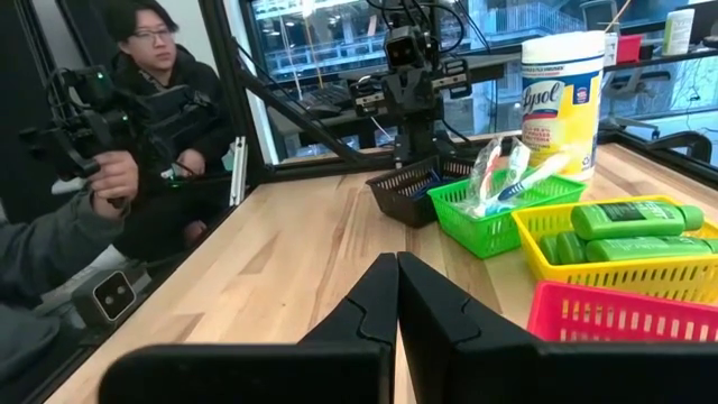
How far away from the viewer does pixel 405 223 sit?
0.53m

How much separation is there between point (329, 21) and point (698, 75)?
3.29m

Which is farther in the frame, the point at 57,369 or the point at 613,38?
the point at 613,38

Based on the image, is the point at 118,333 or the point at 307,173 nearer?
the point at 118,333

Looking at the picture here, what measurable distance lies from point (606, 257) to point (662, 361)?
307mm

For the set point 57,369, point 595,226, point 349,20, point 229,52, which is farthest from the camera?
point 349,20

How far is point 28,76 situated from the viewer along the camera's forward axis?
232.9 centimetres

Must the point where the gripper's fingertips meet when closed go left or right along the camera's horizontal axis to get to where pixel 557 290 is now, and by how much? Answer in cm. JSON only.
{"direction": "right", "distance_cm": 12.5}

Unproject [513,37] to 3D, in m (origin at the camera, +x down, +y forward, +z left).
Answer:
(-1.523, 3.326, -1.356)

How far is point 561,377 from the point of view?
35mm

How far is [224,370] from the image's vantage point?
35 millimetres

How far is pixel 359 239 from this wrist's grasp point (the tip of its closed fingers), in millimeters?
403

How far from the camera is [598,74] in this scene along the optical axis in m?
0.52

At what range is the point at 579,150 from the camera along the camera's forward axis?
55.3 centimetres

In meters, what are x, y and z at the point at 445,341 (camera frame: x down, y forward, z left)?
(0.023, 0.061, -0.013)

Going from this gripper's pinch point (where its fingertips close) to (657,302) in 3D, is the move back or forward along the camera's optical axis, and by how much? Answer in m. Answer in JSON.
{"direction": "forward", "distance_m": 0.120}

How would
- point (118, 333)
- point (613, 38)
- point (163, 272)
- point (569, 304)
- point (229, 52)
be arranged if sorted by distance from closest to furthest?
point (569, 304) → point (118, 333) → point (163, 272) → point (229, 52) → point (613, 38)

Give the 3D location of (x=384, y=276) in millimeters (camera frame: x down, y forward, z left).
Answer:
(17, 86, -4)

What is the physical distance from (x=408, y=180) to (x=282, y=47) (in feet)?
10.68

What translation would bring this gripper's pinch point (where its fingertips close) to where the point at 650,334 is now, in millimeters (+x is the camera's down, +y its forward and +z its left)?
(69, 128, -177)

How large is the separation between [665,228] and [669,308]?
105mm

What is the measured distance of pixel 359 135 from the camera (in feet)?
3.78

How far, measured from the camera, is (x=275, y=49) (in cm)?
342.4

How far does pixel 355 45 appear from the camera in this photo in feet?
10.75

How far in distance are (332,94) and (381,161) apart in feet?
2.09

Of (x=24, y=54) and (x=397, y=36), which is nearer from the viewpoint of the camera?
(x=397, y=36)

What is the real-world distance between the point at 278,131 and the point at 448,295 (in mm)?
901
